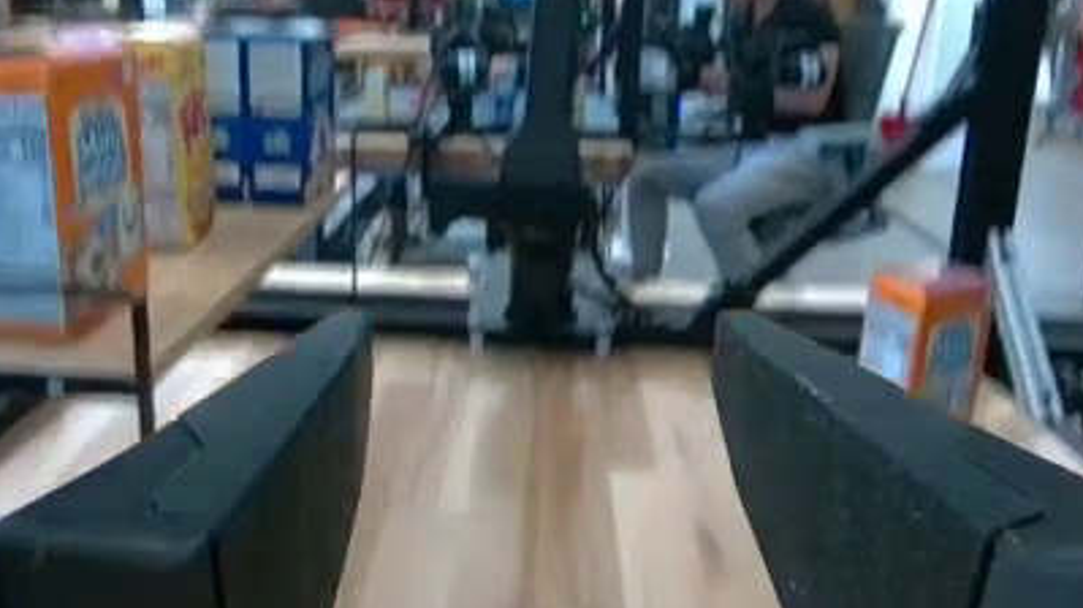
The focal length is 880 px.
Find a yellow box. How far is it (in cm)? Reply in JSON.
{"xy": [164, 42], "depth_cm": 50.0}
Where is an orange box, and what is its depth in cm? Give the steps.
Position in the image: (924, 324)
Edge pixels: (863, 325), (986, 346)
Apparent size = √((986 - 863)² + (346 - 325)²) = 125 px
Real size ≈ 8.0 cm
Depth = focal length · real size / apparent size = 880 · 8.0 / 125 = 56.3 cm
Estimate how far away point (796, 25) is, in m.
2.00
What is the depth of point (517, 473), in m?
0.56
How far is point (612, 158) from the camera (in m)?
1.82
